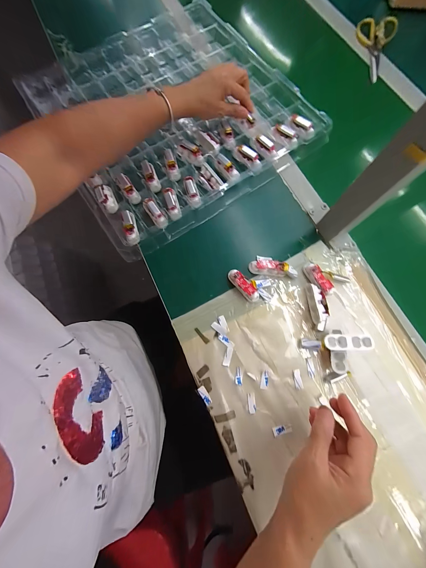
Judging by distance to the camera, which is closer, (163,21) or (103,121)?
(103,121)

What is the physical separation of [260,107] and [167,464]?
2.628ft

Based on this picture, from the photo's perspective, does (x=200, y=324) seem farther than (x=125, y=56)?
No

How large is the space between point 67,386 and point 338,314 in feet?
1.263

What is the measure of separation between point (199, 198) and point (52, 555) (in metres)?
0.421

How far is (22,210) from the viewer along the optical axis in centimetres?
23.8

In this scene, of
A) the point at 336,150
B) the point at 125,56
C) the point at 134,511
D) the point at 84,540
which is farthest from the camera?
the point at 336,150

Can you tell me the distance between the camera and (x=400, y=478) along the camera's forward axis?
30.1 centimetres

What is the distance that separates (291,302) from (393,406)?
202 millimetres

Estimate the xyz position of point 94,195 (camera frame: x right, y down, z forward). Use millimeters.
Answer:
(-204, -154, 370)

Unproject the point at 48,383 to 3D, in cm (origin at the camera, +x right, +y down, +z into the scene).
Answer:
(-17.2, 10.3, 23.2)

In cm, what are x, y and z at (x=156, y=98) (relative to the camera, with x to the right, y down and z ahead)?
(-8.7, -28.8, 32.8)

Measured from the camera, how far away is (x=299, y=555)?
212 millimetres

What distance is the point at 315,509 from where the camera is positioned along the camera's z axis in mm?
220

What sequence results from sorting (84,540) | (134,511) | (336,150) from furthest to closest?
(336,150) > (134,511) > (84,540)

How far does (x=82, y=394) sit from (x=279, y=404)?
0.260 meters

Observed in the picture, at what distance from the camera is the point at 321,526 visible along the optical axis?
218 millimetres

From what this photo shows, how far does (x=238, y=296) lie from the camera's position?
361 millimetres

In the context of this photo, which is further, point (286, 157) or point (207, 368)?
point (286, 157)

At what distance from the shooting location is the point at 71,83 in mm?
459

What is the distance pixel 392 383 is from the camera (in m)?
0.329

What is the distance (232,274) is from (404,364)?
11.41 inches

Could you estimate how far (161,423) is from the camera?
41.5 centimetres
